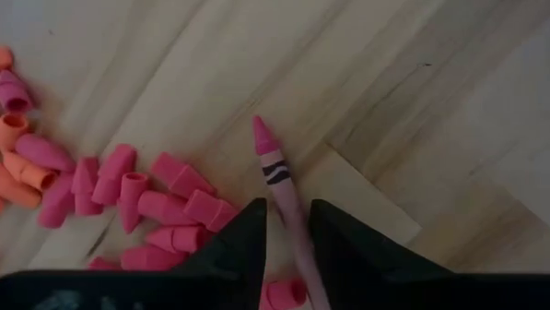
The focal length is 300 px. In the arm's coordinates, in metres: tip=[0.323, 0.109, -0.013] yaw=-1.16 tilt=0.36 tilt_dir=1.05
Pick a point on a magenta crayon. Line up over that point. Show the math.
Magenta crayon: pixel (277, 177)
Spot straight below the gripper: (292, 213)
Error right in the image ~ -0.003 m
Error up in the image ~ 0.015 m
Image right, in the arm's axes = (cos(yaw), sin(yaw)) = (cos(-1.16), sin(-1.16)) = (0.399, -0.917)
Image up, in the arm's axes = (-sin(yaw), cos(yaw)) = (0.917, 0.399)
Move = error right * image right + error up * image up = -0.003 * (0.399, -0.917) + 0.015 * (0.917, 0.399) = (0.013, 0.009) m
Goal = tip + move = (0.323, 0.109) + (0.013, 0.009) = (0.336, 0.118) m
Length of the move = sqrt(0.013**2 + 0.009**2) = 0.016 m
Lined up before moving (within 0.02 m)? 0.016 < 0.02, so yes
